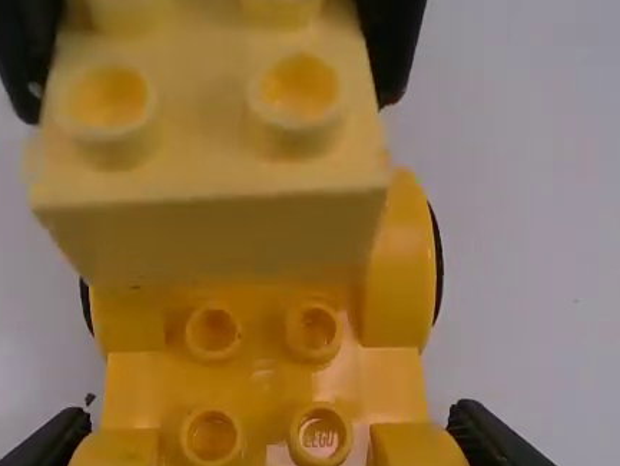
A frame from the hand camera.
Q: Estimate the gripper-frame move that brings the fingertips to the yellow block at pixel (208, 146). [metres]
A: left 0.006 meters, up 0.056 meters, back 0.016 meters
